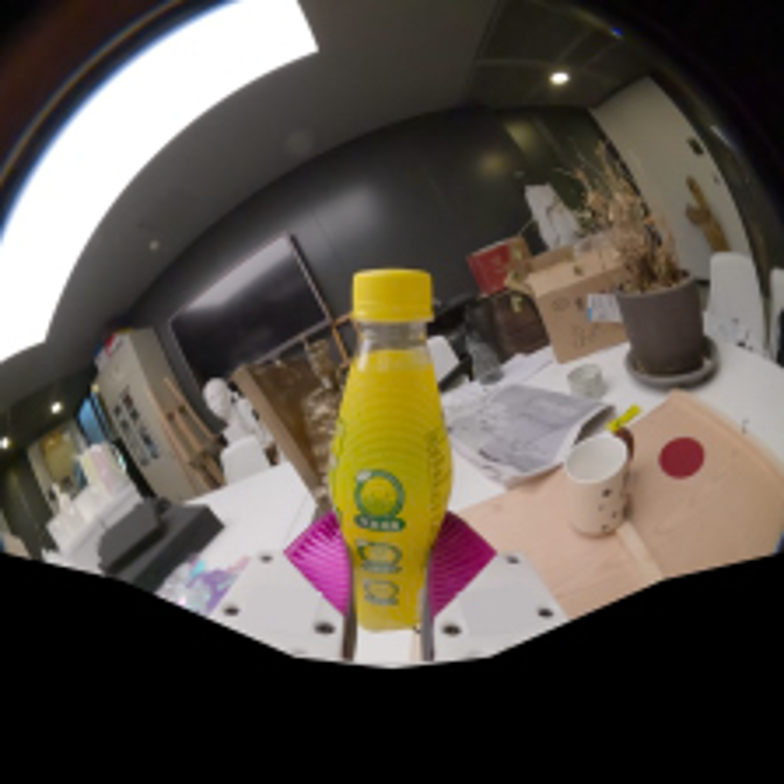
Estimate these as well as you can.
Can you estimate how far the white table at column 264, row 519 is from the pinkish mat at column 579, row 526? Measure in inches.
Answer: 32.4 inches.
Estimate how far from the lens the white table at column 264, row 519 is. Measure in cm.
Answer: 80.1 centimeters.
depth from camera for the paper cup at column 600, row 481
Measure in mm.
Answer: 257 millimeters.
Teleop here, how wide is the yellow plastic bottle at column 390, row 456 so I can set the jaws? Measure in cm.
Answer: 4.2 centimeters.
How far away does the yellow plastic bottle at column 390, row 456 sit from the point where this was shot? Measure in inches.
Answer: 3.8 inches.
